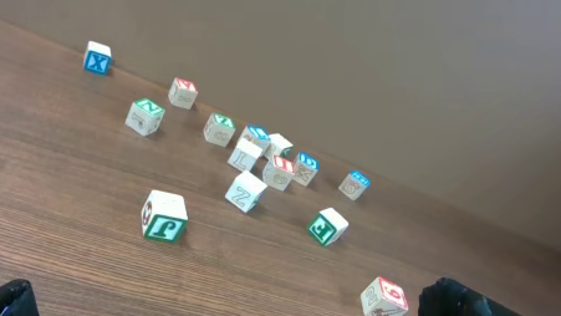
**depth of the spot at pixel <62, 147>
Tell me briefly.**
Somewhere near 367 millimeters.

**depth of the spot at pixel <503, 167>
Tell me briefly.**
Somewhere near 796 millimeters.

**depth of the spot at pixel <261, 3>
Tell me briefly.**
Somewhere near 560 millimeters.

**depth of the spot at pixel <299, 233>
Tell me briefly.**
Somewhere near 460 millimeters.

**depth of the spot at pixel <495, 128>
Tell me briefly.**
Somewhere near 744 millimeters.

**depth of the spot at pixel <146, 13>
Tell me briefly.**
Somewhere near 540 millimeters.

